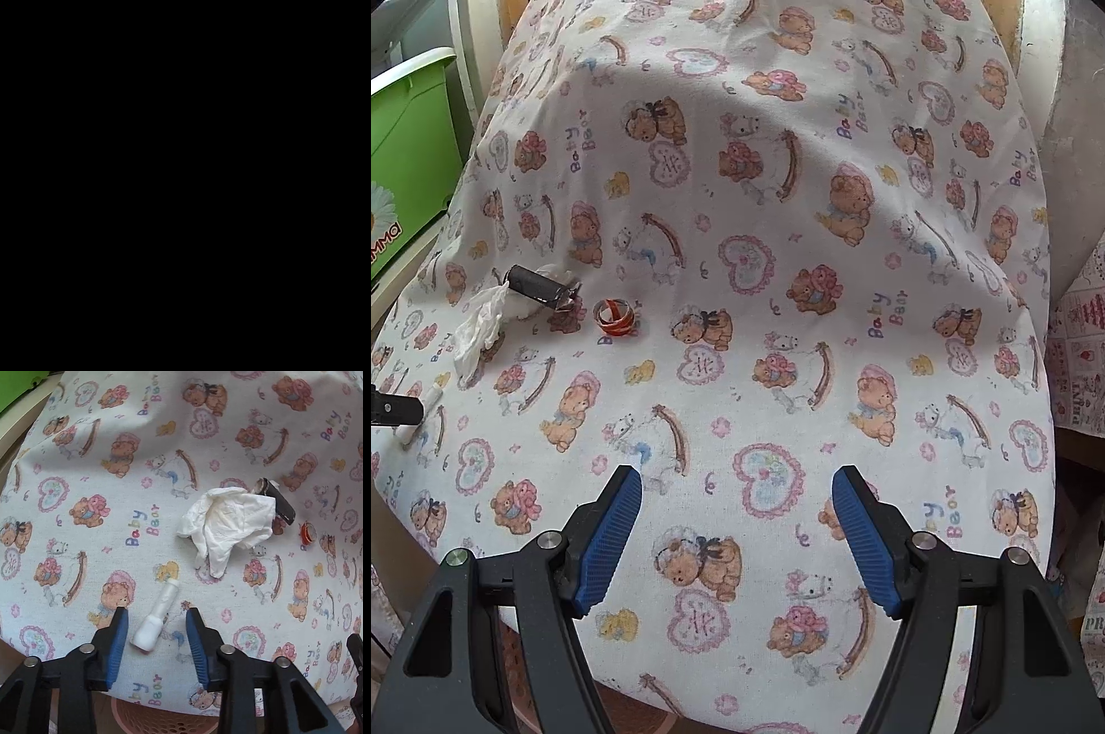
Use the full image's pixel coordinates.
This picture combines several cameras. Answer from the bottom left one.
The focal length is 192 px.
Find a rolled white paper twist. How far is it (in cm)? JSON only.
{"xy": [158, 618], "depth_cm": 12.9}
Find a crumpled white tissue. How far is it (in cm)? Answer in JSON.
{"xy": [230, 522], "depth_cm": 12.9}
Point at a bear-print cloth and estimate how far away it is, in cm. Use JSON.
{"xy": [100, 486], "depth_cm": 15.0}
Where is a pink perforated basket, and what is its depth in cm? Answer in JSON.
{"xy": [166, 720], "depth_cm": 34.8}
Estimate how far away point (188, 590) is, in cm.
13.7
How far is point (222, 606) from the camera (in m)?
0.135
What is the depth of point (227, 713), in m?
0.043
